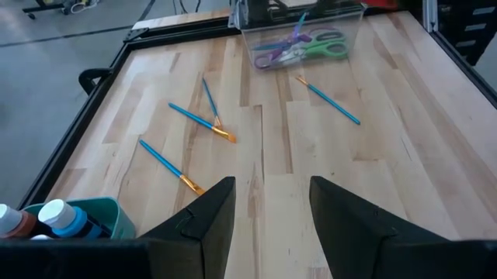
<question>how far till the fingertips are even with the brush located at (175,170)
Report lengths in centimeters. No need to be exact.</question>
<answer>26cm</answer>
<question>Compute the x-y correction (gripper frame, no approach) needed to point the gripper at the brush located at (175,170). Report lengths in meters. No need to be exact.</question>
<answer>0.13m to the left, then 0.12m down</answer>
